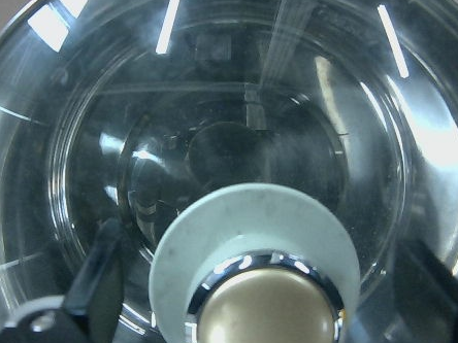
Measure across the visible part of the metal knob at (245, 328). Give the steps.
Physical size ~ 3.7 cm
Edge pixels: (196, 328), (337, 328)
Apparent size = 337 - 196 = 141 px
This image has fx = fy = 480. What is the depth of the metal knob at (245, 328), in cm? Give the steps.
Depth = focal length * physical size / apparent size = 480 * 3.7 / 141 = 12.6 cm
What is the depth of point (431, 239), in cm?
20.2
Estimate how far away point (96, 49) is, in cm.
19.0
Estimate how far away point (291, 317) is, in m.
0.123
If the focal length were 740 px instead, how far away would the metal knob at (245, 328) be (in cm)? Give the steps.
Depth = focal length * physical size / apparent size = 740 * 3.7 / 141 = 19.4 cm
